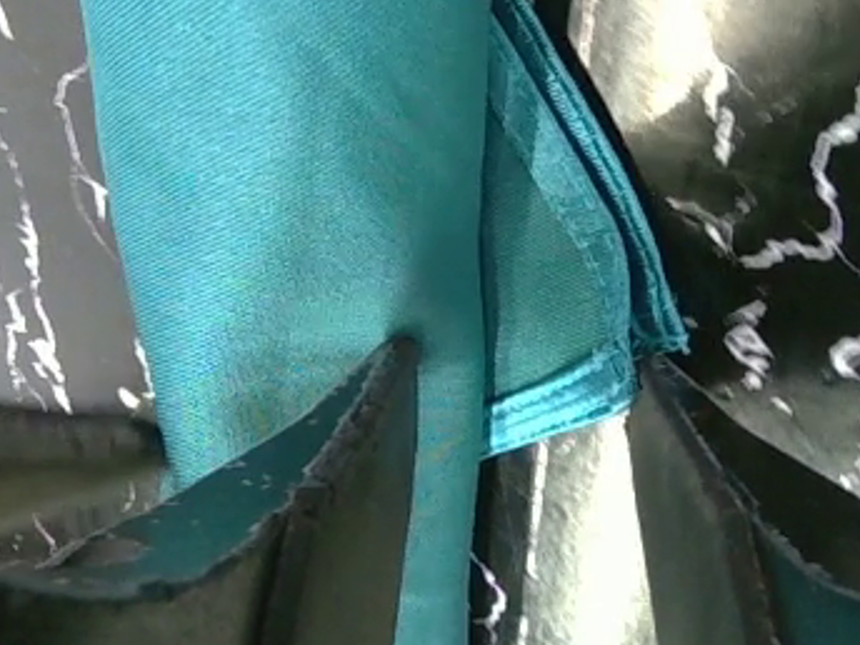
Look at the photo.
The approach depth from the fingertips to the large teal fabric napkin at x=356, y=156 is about 0.4 inches.
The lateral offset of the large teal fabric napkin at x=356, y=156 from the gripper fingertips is 0.8 inches to the left.
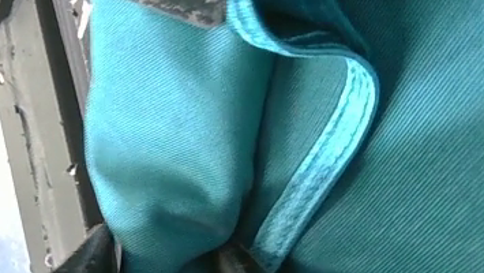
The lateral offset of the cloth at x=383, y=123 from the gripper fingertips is 1.7 inches to the right.
